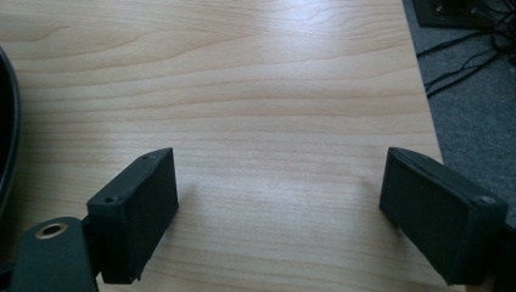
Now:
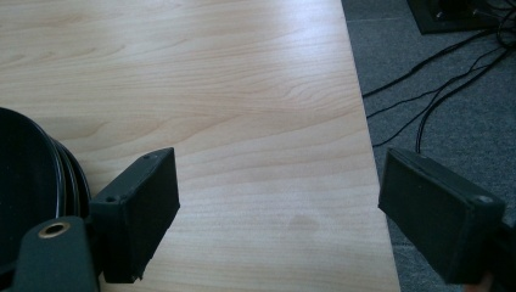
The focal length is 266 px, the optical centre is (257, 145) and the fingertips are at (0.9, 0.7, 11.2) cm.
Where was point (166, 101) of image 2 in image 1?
[151, 10]
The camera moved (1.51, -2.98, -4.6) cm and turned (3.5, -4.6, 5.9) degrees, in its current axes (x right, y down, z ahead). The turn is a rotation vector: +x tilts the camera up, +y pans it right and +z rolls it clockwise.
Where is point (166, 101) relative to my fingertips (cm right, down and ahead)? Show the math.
In image 1: (151, 10)
Lens distortion: small
With the camera's turn undone = (151, 10) rotated by (-3.5, 4.6, -5.9) degrees = (166, 43)
Parallax in y = 43 - 101 = -58 px
Pixels from centre = 43 - 145 = -102 px
Depth = (focal length * move down - pixels from centre * move ahead) / parallax = (266 * (-2.98) - (-102) * (-4.6)) / (-58) = (-792.68 - 469.2) / (-58) = -1261.88 / (-58) = 21.8 cm
Right of the camera = (x - centre x) * depth / focal length = (166 - 257) * 21.8 / 266 = -7.5 cm
Down from the camera = (y - centre y) * depth / focal length = (101 - 145) * 21.8 / 266 = -3.6 cm
Offset = (right, down, depth) - fingertips = (-7.5, -3.6, 21.8) - (0.9, 0.7, 11.2) = (-8.4, -4.3, 10.6) cm
Is that point where the fingertips would close? no
